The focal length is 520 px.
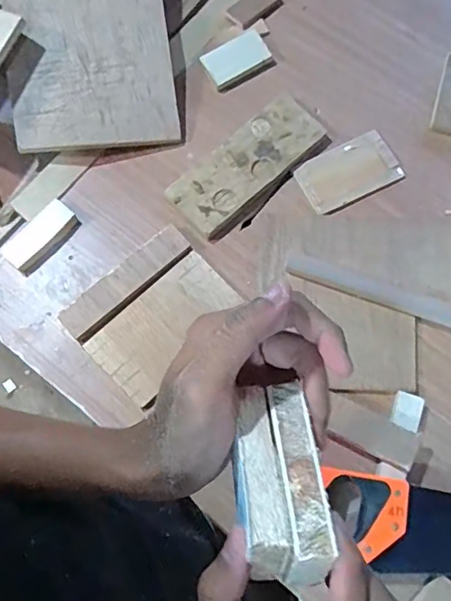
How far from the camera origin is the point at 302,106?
2.659ft

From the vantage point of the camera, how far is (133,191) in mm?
769

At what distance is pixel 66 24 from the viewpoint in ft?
2.559

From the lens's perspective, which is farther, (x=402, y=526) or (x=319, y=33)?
(x=319, y=33)

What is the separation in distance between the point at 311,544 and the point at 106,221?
0.627 m

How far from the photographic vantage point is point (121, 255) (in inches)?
29.26

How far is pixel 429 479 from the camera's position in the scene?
0.641 metres

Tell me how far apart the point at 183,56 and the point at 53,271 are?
39.0cm

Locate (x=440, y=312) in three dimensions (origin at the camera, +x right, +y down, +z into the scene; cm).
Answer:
(28.8, 1.9, 70.9)

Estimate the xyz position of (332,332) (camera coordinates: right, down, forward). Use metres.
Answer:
(0.051, 0.016, 0.250)

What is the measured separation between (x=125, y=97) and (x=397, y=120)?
401 millimetres

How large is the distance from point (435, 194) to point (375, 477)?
415 millimetres

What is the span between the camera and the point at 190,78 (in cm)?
83.5

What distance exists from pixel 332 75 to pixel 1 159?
1.662 feet

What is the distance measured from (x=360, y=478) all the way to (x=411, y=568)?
115 mm

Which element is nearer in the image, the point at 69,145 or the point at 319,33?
the point at 69,145

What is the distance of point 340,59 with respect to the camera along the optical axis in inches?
33.39

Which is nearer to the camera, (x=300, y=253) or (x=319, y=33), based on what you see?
(x=300, y=253)

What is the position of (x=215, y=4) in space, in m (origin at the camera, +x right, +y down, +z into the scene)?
(-0.017, -0.459, 0.879)

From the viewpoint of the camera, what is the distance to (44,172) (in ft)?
2.523

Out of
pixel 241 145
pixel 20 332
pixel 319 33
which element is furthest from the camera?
pixel 319 33

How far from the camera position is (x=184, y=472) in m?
0.238

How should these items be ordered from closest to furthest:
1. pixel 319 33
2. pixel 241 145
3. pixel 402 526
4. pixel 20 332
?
pixel 402 526 < pixel 20 332 < pixel 241 145 < pixel 319 33
